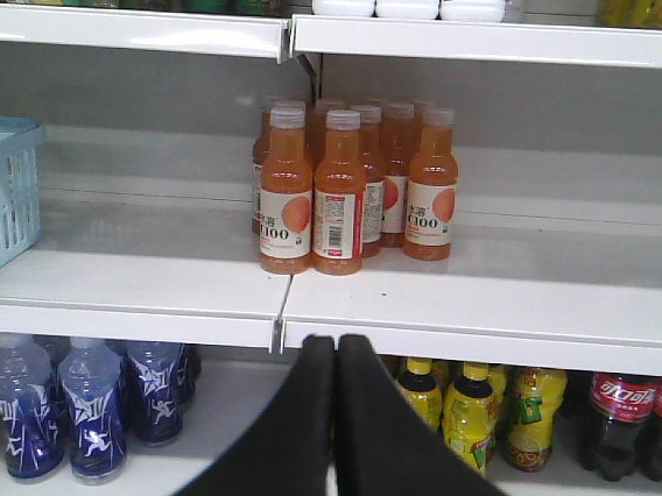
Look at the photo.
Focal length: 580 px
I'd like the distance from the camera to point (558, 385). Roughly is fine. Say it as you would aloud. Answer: Seven hundred seventy-six millimetres.
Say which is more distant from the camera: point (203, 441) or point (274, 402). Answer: Point (203, 441).
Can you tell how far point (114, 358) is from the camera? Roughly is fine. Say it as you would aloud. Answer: Seven hundred fifty-three millimetres.
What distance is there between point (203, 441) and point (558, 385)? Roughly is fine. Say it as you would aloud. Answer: Five hundred nine millimetres.
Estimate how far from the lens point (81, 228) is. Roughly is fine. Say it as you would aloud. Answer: Eight hundred eighteen millimetres.
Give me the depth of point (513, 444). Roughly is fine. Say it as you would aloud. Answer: Eight hundred eighteen millimetres.
